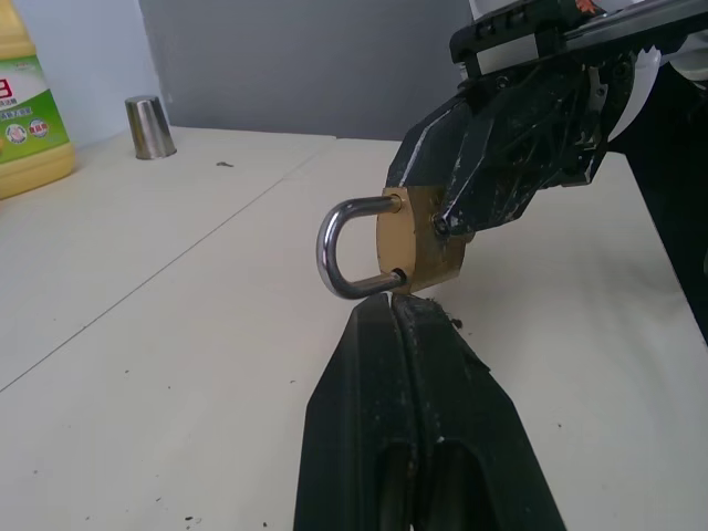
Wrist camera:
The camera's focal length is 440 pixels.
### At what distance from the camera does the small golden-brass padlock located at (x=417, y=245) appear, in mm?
110

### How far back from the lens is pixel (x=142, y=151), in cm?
59.9

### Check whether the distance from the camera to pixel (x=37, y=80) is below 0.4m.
No.

